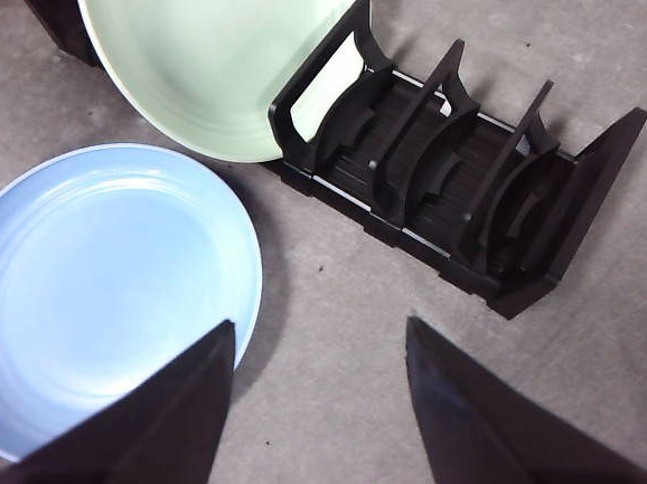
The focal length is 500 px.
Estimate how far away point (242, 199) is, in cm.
35.3
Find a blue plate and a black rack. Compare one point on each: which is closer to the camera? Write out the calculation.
Blue plate: at (119, 249), depth ≈ 33.8 cm
Black rack: at (479, 196), depth ≈ 26.2 cm
Comparison: 26.2 < 33.8
Answer: black rack
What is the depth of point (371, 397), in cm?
29.9
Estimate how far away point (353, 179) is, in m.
0.347
